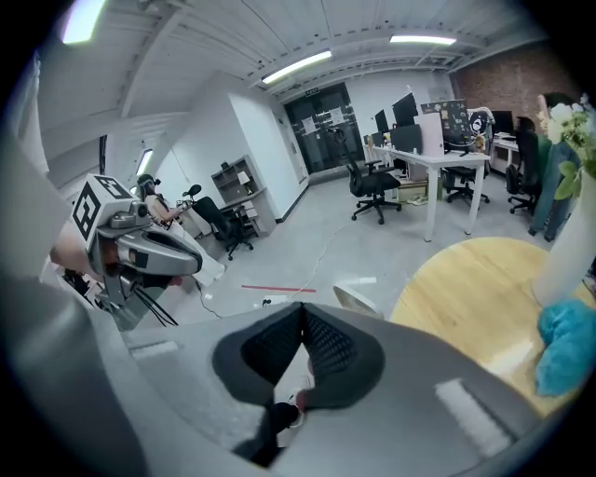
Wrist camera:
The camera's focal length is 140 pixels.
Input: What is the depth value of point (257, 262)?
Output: 1.77 m.
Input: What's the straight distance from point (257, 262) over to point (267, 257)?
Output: 0.15 m.
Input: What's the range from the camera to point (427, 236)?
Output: 1.05 m.
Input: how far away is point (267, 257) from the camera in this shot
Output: 1.78 m.
